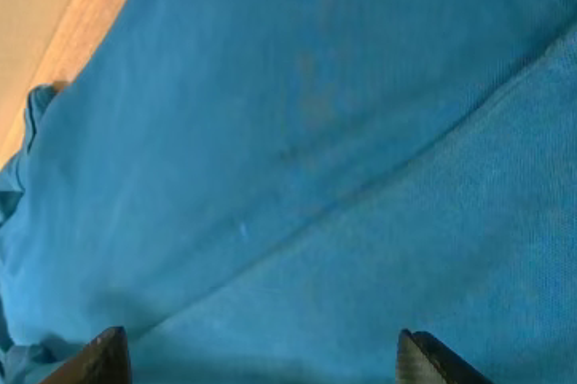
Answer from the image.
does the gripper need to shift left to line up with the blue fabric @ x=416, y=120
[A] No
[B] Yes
[A]
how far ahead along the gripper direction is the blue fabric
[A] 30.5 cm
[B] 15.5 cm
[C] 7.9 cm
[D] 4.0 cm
[B]
